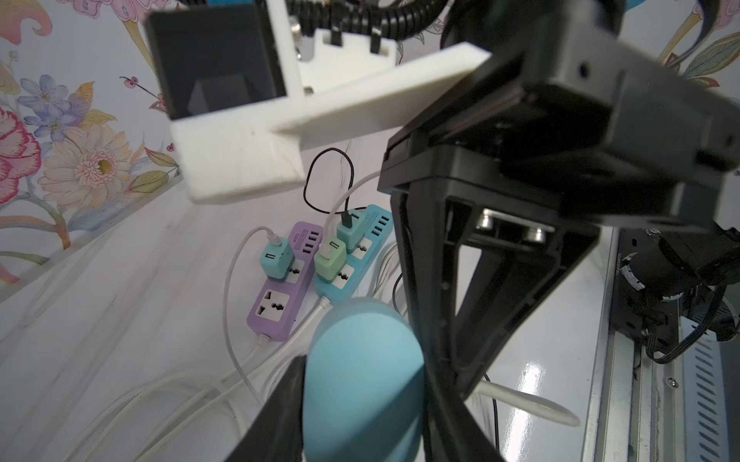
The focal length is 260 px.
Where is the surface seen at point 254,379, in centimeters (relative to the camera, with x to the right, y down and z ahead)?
(-13.4, 17.1, 30.8)

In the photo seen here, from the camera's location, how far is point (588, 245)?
88 mm

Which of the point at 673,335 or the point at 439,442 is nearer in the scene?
the point at 439,442

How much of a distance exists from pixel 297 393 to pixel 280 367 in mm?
277

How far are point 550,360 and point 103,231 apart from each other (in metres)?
0.715

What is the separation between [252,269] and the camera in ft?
1.287

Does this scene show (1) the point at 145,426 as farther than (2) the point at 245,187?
Yes

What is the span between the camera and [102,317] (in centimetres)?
35.1

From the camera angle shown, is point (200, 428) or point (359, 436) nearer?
point (359, 436)

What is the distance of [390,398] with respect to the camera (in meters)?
0.076

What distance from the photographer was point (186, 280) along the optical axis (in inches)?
15.04

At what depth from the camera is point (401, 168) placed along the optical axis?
0.360 feet

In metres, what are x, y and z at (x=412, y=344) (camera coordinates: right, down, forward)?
(0.014, 0.035, 0.082)

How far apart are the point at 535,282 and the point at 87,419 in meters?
0.455

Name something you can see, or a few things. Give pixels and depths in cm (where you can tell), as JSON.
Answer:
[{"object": "teal power strip", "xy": [335, 291], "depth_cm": 34.2}, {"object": "purple power strip", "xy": [274, 323], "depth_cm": 31.8}, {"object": "white cable", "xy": [529, 403]}]

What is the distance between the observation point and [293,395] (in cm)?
7.5

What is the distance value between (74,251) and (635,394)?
0.825 m

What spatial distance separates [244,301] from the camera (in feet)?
1.193
